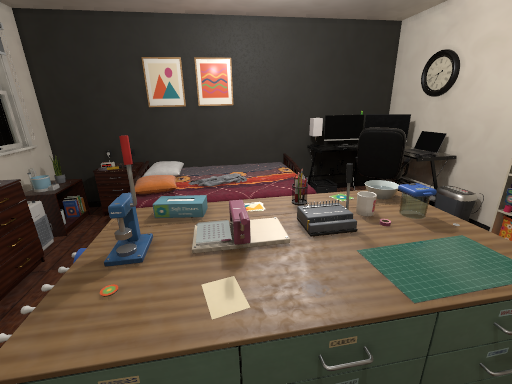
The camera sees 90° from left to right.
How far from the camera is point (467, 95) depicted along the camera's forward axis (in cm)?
280.3

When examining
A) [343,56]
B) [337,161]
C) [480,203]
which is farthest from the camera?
[337,161]

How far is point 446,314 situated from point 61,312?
0.991m

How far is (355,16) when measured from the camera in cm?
341.9

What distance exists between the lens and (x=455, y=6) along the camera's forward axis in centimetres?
286.0

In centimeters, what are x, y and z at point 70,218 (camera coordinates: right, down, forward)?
(-227.2, 32.5, 313.1)

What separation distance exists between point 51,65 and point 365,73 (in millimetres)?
4162

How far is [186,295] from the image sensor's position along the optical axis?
0.705m

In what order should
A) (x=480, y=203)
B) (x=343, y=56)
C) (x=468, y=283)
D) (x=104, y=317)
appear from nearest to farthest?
(x=104, y=317)
(x=468, y=283)
(x=480, y=203)
(x=343, y=56)

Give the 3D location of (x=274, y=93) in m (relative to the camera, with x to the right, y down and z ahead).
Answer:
(0.264, -1.406, 3.648)

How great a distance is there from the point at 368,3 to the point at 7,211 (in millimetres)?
4128

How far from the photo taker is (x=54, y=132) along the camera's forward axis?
3.326m

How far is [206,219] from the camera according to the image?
1.176 meters

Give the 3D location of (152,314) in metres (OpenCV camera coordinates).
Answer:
(-0.260, 0.308, 0.643)

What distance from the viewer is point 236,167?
3.656 metres

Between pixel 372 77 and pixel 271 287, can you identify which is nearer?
pixel 271 287

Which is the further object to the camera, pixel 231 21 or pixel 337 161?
pixel 337 161

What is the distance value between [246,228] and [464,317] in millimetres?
658

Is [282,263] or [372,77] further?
[372,77]

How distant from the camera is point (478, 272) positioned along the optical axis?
2.516 ft

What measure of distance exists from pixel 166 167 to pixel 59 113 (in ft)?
5.205

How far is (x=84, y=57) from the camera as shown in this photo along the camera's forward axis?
313.0cm

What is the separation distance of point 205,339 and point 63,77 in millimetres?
3855
